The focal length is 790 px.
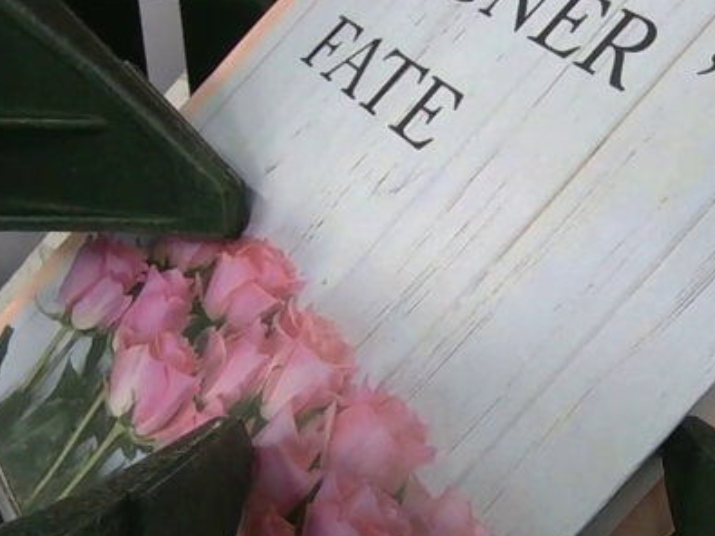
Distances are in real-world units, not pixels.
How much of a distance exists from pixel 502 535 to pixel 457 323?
0.04 metres

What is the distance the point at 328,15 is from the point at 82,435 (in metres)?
0.11

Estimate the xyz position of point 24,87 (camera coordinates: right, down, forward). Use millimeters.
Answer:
(-71, -38, 187)

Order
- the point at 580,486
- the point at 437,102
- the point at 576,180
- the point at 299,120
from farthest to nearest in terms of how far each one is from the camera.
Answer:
1. the point at 299,120
2. the point at 437,102
3. the point at 576,180
4. the point at 580,486

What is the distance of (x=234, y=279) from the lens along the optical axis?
0.17 metres

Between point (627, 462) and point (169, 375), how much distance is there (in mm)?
99

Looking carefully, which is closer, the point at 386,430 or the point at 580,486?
the point at 580,486

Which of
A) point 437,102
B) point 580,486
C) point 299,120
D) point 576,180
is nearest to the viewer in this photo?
point 580,486

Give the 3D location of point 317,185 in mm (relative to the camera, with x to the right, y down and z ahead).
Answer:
(-8, -17, 173)

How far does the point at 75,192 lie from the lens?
0.19 metres

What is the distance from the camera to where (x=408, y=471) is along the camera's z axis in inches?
5.27

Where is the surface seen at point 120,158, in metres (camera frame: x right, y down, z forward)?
(-0.050, -0.023, 0.182)

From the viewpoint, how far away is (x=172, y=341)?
177mm

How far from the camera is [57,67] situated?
181 millimetres

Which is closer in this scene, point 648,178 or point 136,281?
point 648,178

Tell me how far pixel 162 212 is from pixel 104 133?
0.02 m

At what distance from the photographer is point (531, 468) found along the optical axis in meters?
0.12

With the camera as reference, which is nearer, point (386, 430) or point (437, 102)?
point (386, 430)

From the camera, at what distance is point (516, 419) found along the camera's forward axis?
0.420ft

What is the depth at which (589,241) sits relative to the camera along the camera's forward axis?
0.13 meters

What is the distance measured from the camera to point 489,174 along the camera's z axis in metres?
0.15

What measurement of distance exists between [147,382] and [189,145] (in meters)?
0.05

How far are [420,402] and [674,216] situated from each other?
0.179ft
